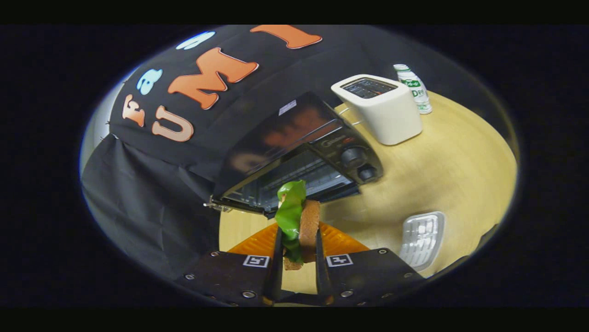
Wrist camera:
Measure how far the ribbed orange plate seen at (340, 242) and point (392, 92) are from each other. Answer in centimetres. 26.9 centimetres
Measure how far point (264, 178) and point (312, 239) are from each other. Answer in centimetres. 40.6 centimetres
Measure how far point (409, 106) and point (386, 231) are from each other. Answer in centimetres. 27.1 centimetres
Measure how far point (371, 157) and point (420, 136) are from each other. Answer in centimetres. 19.8 centimetres
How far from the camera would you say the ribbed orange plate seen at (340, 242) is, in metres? 0.095 metres
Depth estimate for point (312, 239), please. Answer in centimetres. 11.0 centimetres
